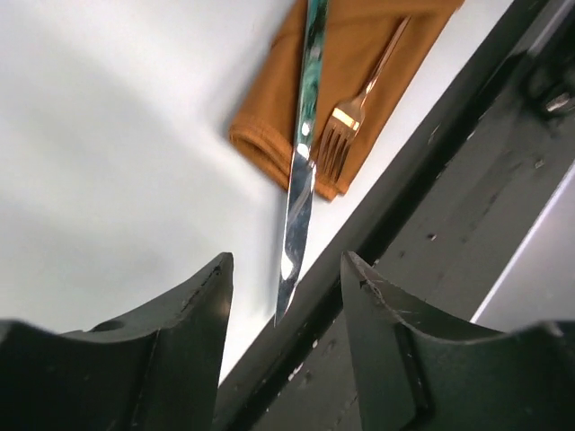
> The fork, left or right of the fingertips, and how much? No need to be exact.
4 cm right
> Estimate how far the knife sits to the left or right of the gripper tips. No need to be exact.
1 cm right
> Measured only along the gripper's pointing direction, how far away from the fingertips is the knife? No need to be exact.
8 cm
